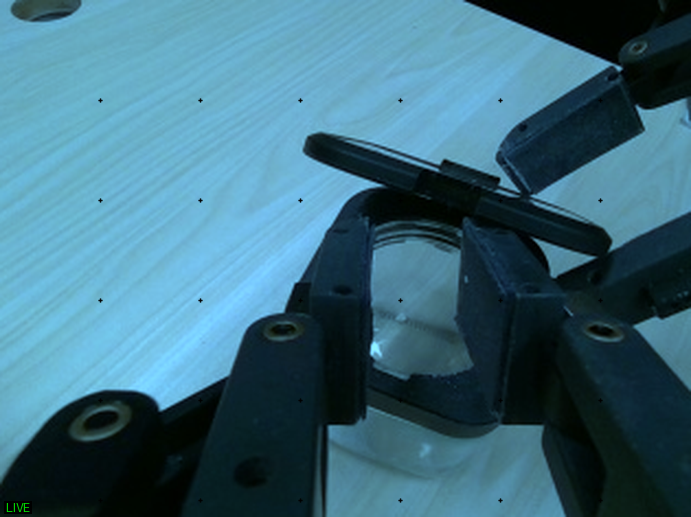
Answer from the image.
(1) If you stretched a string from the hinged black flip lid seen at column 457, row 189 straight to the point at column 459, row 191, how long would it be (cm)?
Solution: 0.1 cm
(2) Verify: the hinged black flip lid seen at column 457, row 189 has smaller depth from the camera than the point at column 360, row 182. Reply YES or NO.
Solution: YES
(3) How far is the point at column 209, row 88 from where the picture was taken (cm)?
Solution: 33.5 cm
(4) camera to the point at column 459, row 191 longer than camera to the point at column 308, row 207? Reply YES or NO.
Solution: NO
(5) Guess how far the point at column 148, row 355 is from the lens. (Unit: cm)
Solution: 22.3 cm
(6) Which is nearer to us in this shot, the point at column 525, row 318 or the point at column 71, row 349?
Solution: the point at column 525, row 318
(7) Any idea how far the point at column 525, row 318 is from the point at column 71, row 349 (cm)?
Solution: 21.5 cm
